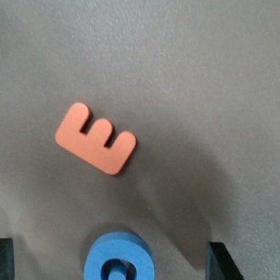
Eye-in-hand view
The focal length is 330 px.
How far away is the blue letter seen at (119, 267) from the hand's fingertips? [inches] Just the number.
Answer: 0.7
